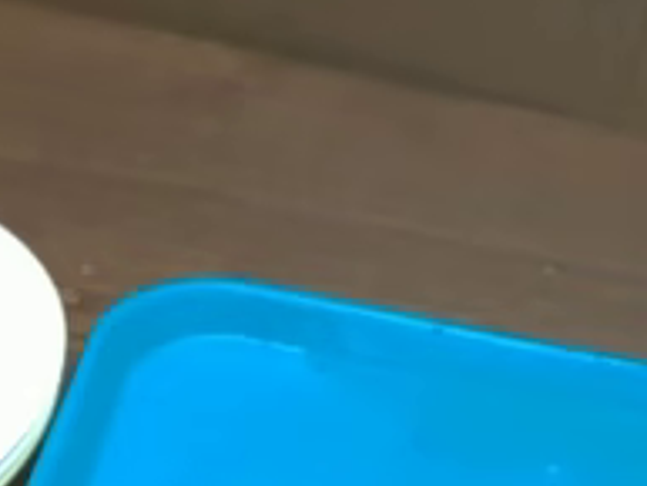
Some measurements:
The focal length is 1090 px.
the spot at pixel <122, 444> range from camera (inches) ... 13
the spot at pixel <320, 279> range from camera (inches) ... 17
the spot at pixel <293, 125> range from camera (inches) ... 22
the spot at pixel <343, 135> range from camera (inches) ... 22
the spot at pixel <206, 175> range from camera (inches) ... 19
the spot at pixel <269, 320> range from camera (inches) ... 15
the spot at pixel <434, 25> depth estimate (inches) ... 24
